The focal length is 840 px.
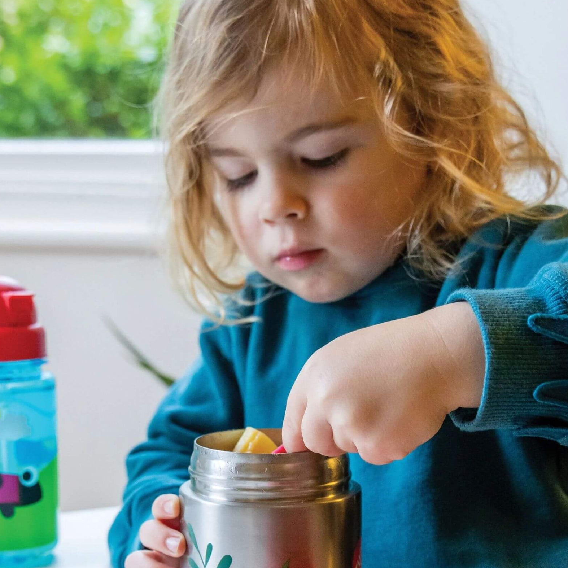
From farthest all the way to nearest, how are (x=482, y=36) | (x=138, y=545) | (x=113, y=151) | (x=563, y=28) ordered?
(x=113, y=151), (x=563, y=28), (x=482, y=36), (x=138, y=545)

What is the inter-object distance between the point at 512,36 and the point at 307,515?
841mm

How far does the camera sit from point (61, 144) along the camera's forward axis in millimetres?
1640

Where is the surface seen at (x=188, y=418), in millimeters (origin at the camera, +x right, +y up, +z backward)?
(-96, -135, -847)

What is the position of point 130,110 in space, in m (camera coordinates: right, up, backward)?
(-0.31, 0.35, -1.67)

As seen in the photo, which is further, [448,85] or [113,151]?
[113,151]

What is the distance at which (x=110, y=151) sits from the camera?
158 cm

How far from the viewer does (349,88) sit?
685 millimetres

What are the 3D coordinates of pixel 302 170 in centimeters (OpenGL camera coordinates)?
(2, 9, -70)

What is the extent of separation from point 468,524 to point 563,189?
1.68 feet

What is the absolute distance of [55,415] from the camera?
0.73 meters

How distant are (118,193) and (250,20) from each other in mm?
850

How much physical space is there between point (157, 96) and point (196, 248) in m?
0.17

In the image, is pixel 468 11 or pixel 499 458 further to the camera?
pixel 468 11

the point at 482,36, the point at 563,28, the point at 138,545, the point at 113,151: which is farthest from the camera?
the point at 113,151

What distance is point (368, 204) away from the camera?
71 centimetres

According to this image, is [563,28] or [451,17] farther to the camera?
[563,28]

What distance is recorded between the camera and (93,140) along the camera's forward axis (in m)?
1.65

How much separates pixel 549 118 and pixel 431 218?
0.40 m

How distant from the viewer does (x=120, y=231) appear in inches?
55.9

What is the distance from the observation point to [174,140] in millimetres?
810

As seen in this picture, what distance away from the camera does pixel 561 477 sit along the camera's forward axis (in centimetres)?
72

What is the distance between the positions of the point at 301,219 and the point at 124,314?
803mm
